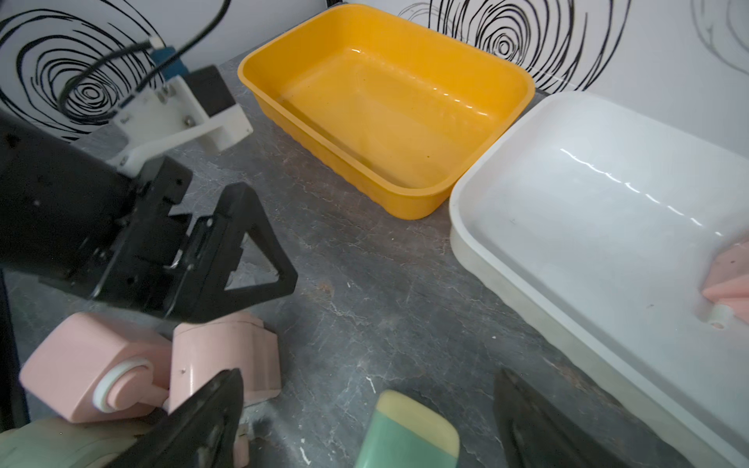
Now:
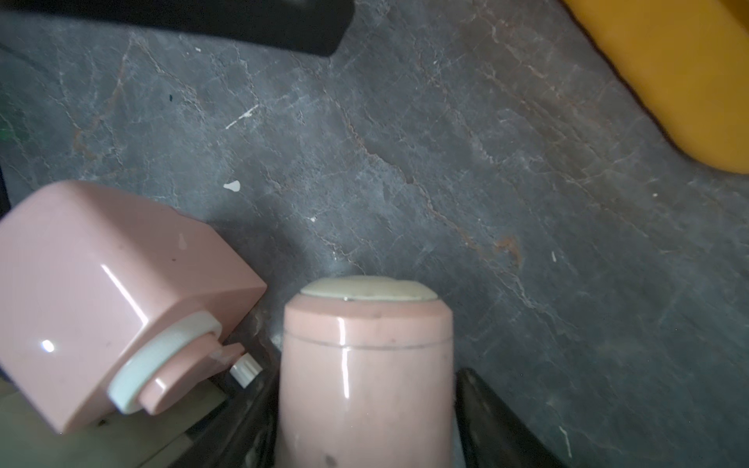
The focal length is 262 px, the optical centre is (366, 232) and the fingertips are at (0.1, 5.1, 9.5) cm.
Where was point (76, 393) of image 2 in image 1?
[78, 397]
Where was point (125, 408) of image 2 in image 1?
[100, 406]
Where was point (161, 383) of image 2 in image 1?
[117, 388]
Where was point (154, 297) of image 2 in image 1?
[114, 345]
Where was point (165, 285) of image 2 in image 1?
[120, 339]
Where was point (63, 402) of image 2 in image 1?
[70, 403]
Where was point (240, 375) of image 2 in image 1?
[166, 407]
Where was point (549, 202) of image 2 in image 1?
[342, 258]
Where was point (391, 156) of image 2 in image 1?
[258, 261]
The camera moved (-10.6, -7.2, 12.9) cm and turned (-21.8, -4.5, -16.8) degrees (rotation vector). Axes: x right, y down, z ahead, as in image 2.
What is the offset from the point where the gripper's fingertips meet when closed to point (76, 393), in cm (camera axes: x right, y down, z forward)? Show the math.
In image 1: (78, 397)
Lens distortion: small
Without the rotation = (78, 397) rotated by (21.8, 4.5, 16.8) degrees = (126, 205)
Disparity in y = 205 − 393 = -188 px
Pixels from centre = 205 − 232 = -27 px
Depth = (focal length × move down − pixels from centre × move ahead) ÷ disparity = (262 × (-7.2) − (-27) × 12.9) ÷ (-188) = (-1886.4 − (-348.3)) ÷ (-188) = -1538.1 ÷ (-188) = 8.2 cm
Right of the camera ≈ -9.1 cm
Down from the camera ≈ 4.7 cm
Offset = (right, down, depth) − fingertips = (-9.1, 4.7, 8.2) − (0.1, 5.1, 9.5) = (-9.2, -0.4, -1.3) cm
Would closing now pinch that exact spot? no
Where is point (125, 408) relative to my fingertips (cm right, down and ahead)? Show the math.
In image 1: (100, 406)
Lens distortion: small
Without the rotation = (100, 406) rotated by (21.8, 4.5, 16.8) degrees = (144, 217)
Disparity in y = 217 − 408 = -191 px
Pixels from centre = 217 − 232 = -15 px
Depth = (focal length × move down − pixels from centre × move ahead) ÷ disparity = (262 × (-7.2) − (-15) × 12.9) ÷ (-191) = (-1886.4 − (-193.5)) ÷ (-191) = -1692.9 ÷ (-191) = 8.9 cm
Right of the camera ≈ -8.2 cm
Down from the camera ≈ 5.6 cm
Offset = (right, down, depth) − fingertips = (-8.2, 5.6, 8.9) − (0.1, 5.1, 9.5) = (-8.3, 0.5, -0.6) cm
Would closing now pinch that exact spot? no
